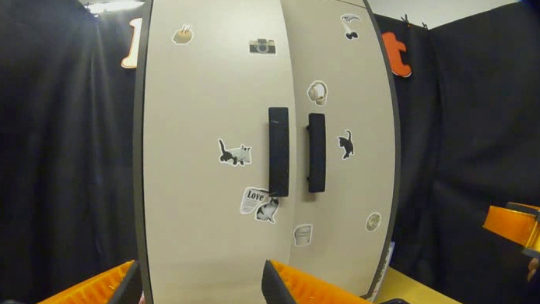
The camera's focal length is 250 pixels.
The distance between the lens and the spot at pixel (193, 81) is 31.6 cm.
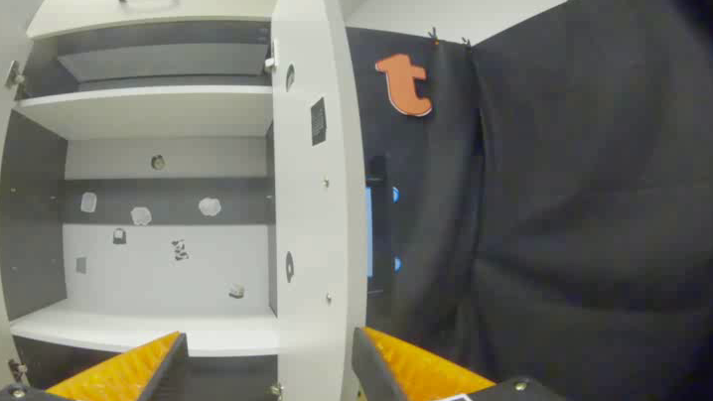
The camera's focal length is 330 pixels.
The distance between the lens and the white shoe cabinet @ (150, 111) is 50.8 cm.
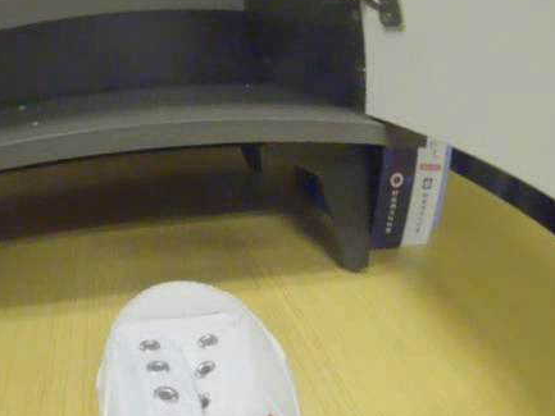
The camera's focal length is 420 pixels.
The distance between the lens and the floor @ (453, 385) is 22.6 cm.
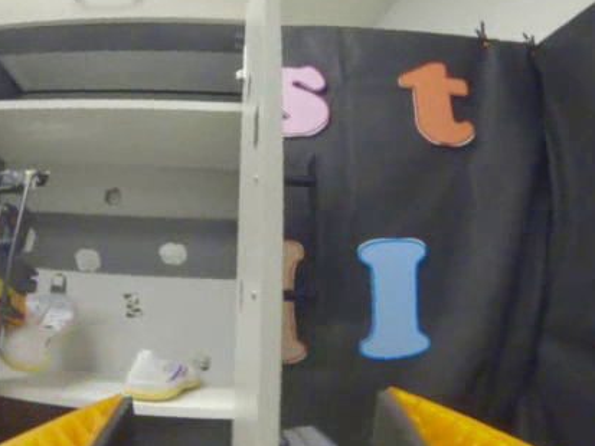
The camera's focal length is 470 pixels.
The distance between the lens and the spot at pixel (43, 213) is 82.9 cm.
